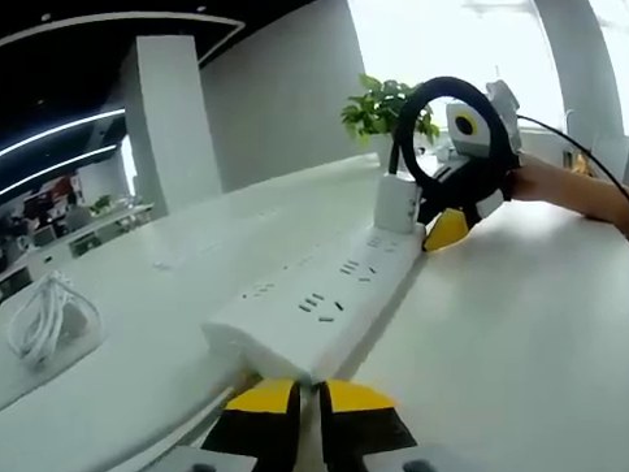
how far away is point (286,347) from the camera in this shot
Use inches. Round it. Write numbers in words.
five inches
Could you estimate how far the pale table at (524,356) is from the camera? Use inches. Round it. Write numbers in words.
four inches
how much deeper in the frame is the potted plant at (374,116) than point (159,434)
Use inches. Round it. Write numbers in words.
thirty-five inches
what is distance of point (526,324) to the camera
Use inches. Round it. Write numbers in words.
five inches
